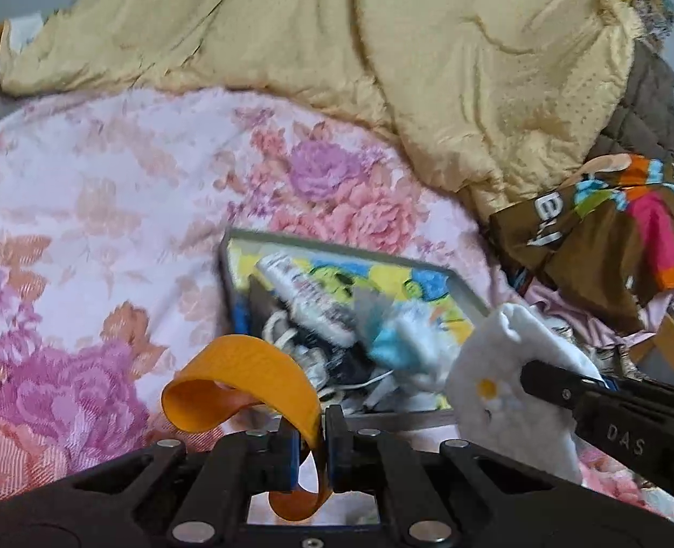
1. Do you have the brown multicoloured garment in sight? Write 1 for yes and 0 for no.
1
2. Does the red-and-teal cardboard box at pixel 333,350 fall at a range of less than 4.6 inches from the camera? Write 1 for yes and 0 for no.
Not in this picture
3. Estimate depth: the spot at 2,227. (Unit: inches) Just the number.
7.9
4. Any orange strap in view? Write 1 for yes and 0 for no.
1
